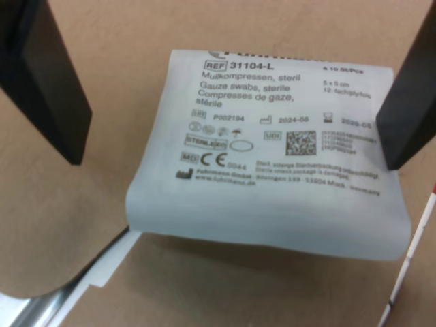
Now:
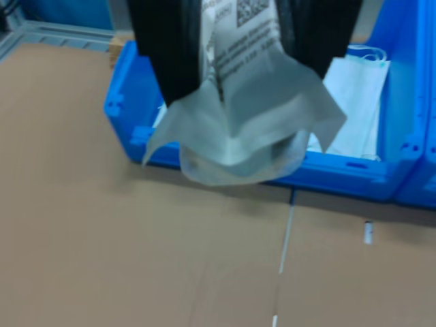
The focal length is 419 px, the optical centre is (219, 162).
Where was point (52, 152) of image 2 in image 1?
out of view
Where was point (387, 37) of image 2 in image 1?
out of view
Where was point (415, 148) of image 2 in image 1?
out of view
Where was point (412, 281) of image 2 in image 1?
out of view
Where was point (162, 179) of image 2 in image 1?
out of view
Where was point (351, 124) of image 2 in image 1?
out of view
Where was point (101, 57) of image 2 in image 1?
out of view
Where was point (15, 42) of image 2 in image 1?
out of view
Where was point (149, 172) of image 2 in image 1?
out of view
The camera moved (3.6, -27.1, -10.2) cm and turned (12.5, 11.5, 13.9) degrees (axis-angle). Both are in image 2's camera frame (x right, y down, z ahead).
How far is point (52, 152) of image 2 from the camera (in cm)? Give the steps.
Same point in image 1: out of view, so can't triangulate
Depth by eye: about 52.0 cm
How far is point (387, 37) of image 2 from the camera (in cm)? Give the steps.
Same point in image 1: out of view, so can't triangulate
Depth by eye: about 53.9 cm
